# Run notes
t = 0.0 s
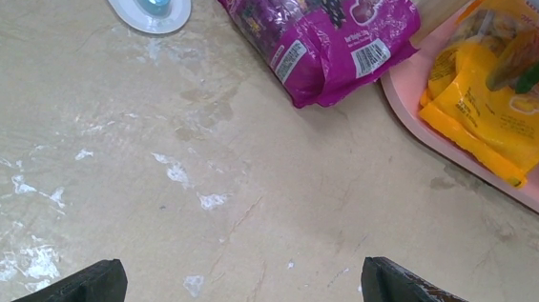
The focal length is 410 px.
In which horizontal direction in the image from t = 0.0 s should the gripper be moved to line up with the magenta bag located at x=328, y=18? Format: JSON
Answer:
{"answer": "right"}
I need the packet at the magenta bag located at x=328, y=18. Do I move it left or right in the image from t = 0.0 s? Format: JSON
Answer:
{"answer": "left"}
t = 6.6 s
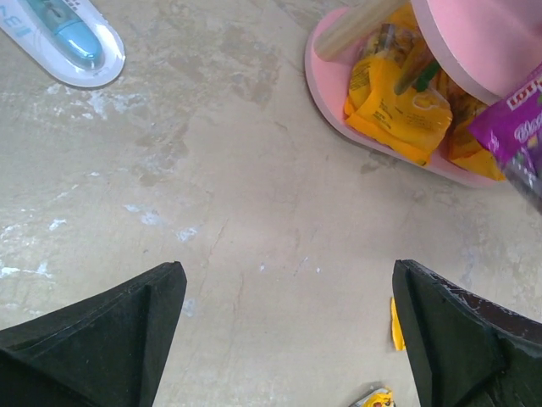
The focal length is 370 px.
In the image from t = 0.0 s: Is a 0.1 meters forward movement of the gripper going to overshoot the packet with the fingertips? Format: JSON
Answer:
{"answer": false}
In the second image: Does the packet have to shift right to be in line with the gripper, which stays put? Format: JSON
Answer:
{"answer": false}
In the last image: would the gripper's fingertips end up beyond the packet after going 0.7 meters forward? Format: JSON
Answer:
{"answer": true}
